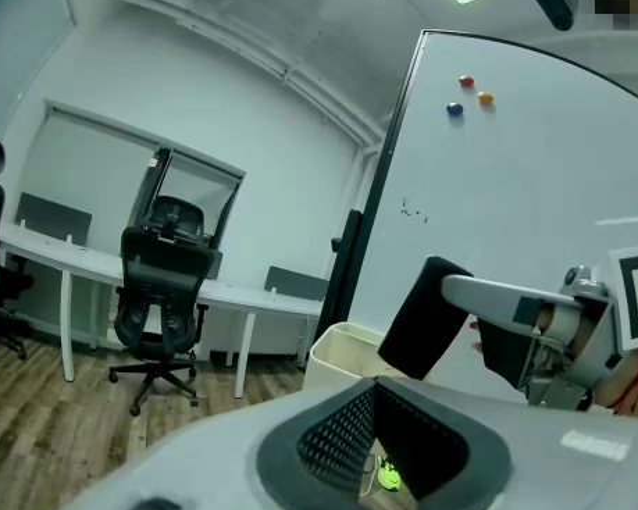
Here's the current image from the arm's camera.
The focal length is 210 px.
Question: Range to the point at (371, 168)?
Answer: ~262.1 cm.

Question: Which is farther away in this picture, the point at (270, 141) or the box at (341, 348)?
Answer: The point at (270, 141).

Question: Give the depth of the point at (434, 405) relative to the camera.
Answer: ~6.1 cm.

